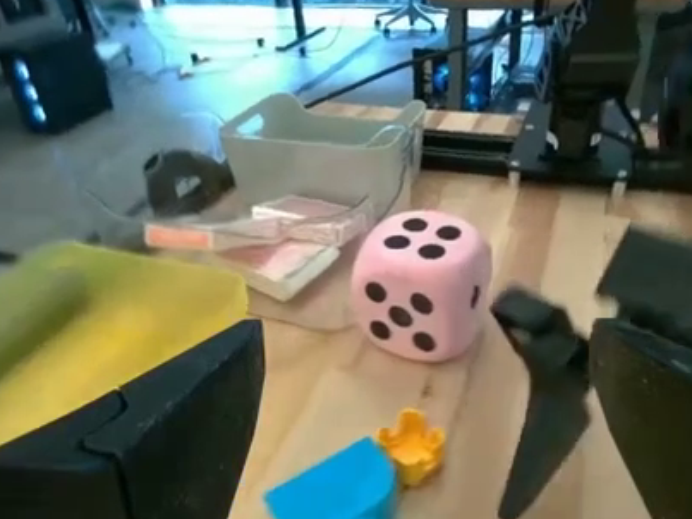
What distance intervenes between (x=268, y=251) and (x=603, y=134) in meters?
0.373

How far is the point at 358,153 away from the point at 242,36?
466.1cm

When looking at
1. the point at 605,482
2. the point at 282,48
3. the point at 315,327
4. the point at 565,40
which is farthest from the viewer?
the point at 282,48

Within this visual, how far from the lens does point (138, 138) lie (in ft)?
10.400

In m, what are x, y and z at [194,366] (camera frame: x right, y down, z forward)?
(-0.022, 0.016, 0.084)

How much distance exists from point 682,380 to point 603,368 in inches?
0.92

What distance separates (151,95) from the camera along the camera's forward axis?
379.5 cm

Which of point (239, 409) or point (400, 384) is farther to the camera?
point (400, 384)

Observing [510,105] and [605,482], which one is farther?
[510,105]

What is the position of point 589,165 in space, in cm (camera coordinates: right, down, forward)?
(25.5, -9.8, 56.2)

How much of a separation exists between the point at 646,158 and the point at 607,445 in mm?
366

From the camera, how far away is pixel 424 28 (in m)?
4.451

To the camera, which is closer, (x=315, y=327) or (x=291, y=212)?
(x=315, y=327)

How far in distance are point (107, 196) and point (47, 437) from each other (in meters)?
2.766

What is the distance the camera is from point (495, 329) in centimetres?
41.1

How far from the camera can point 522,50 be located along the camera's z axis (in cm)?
280.7

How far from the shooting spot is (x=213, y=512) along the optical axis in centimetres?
8.4

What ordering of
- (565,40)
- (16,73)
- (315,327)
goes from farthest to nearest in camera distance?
1. (16,73)
2. (565,40)
3. (315,327)

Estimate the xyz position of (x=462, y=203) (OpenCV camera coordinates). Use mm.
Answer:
(122, -58, 569)

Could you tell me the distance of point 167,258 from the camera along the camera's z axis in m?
0.446

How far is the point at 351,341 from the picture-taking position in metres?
0.418

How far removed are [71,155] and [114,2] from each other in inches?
120.21

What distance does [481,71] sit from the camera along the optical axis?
2.396 m
